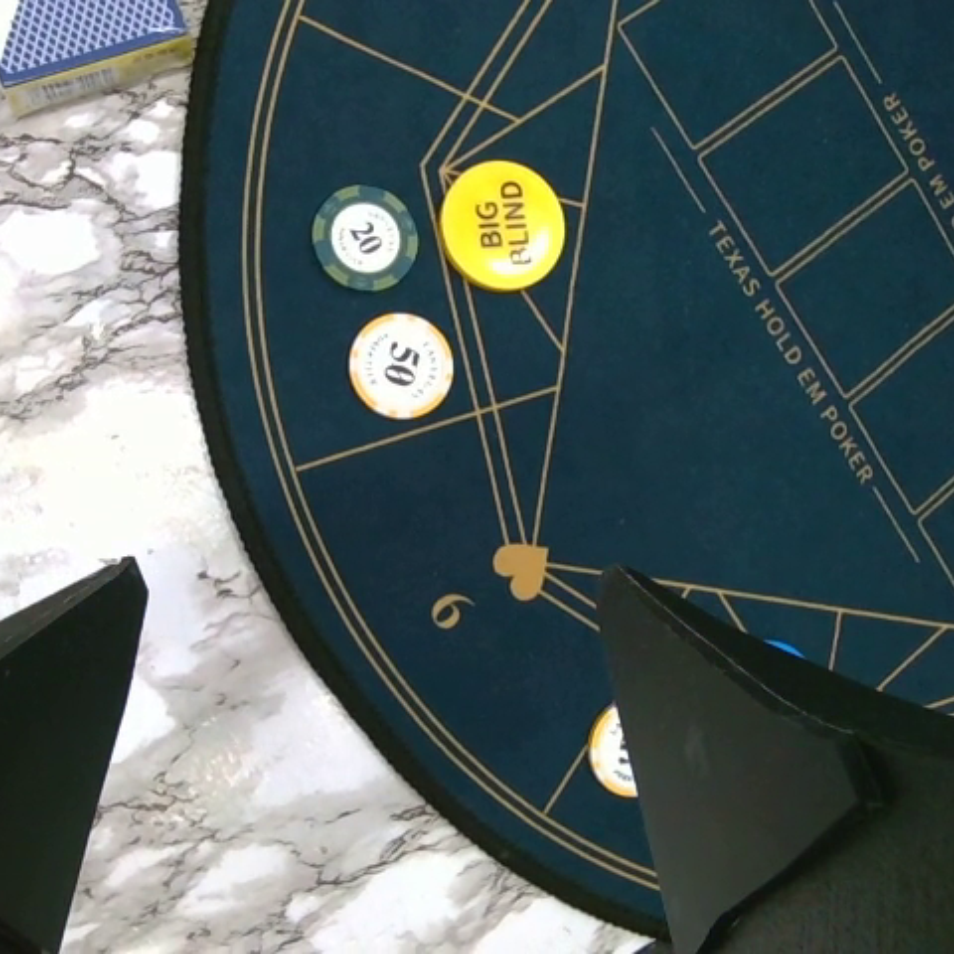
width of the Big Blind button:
5.1 centimetres.
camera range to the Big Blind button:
30.3 centimetres.
